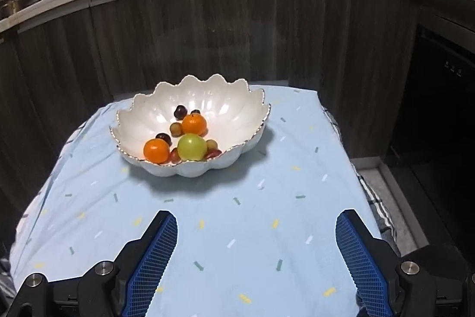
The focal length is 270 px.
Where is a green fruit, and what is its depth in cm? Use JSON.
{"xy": [191, 146], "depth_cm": 41.0}
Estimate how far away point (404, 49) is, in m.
0.742
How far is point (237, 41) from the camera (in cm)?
73.0
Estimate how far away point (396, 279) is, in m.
0.066
